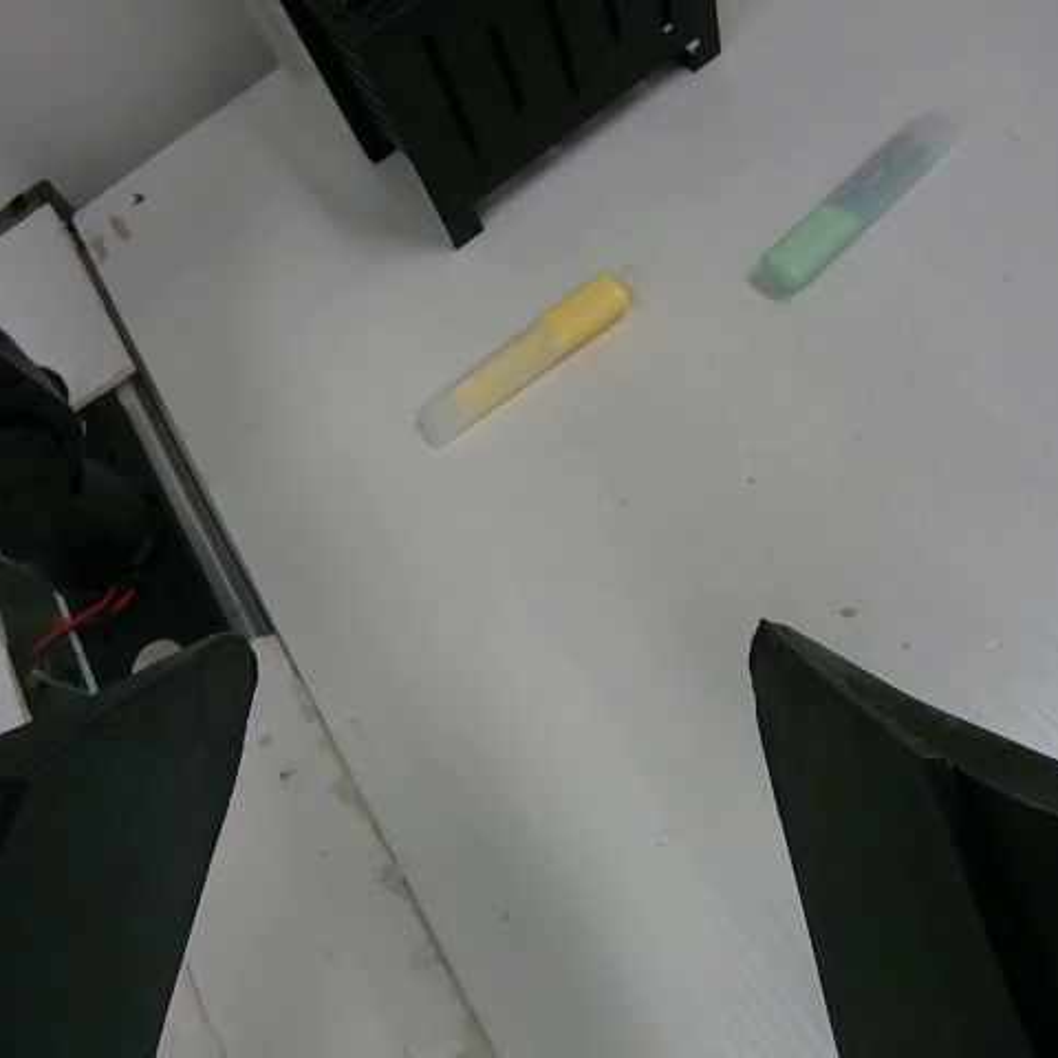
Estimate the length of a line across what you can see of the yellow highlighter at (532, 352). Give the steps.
True size ≈ 12.2 cm
Endpoints: (421, 434), (624, 285)
Apparent size = √((624 − 421)² + (434 − 285)²) = 252 px
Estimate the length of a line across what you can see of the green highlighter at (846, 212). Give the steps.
True size ≈ 12.7 cm
Endpoints: (762, 291), (946, 120)
Apparent size = √((946 − 762)² + (291 − 120)²) = 251 px
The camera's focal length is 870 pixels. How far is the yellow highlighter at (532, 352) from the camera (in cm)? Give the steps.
Depth = focal length × true size ÷ apparent size = 870 × 12.2 ÷ 252 = 42.1 cm
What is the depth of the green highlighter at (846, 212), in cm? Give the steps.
Depth = focal length × true size ÷ apparent size = 870 × 12.7 ÷ 251 = 44.0 cm
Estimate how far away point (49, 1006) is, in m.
0.09
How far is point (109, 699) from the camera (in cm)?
10.8
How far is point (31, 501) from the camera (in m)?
0.37
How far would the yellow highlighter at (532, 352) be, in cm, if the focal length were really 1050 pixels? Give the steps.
Depth = focal length × true size ÷ apparent size = 1050 × 12.2 ÷ 252 = 50.8 cm
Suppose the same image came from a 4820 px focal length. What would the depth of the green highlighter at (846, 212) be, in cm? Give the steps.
Depth = focal length × true size ÷ apparent size = 4820 × 12.7 ÷ 251 = 243.9 cm
